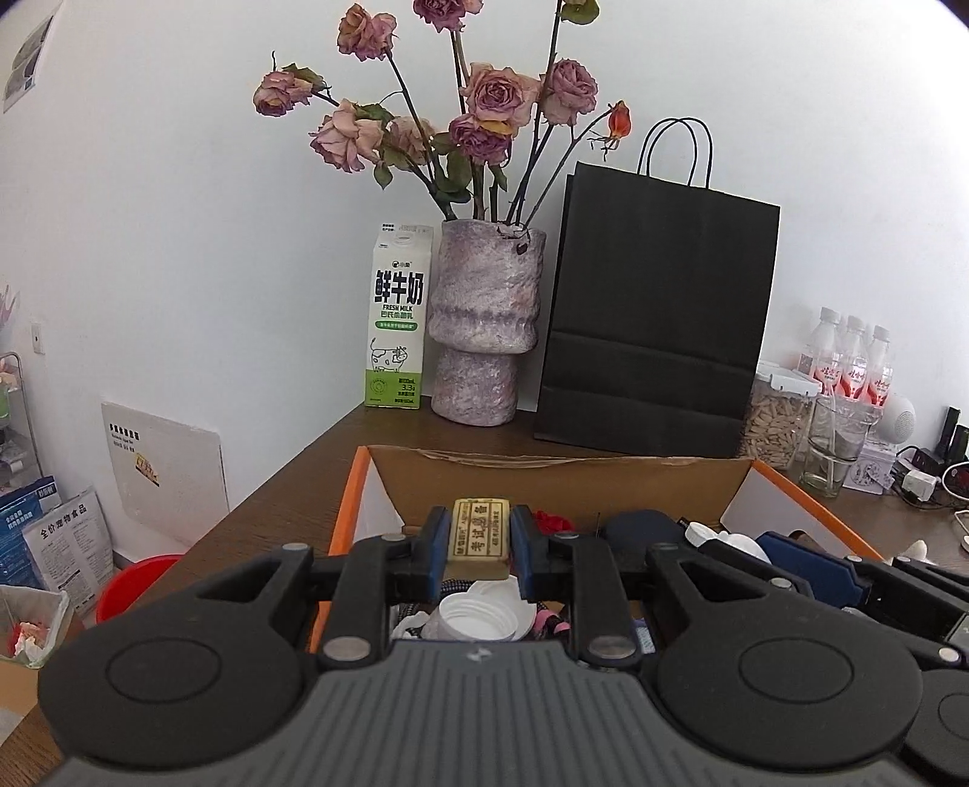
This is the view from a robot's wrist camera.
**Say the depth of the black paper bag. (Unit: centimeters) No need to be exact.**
About 48 cm.

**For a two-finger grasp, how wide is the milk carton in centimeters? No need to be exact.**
It measures about 7 cm.

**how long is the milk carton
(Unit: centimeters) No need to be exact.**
About 23 cm, I think.

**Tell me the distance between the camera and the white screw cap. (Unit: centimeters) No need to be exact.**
Around 21 cm.

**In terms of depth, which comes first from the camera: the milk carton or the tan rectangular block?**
The nearer one is the tan rectangular block.

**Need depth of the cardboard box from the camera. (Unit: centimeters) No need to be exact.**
Maybe 32 cm.

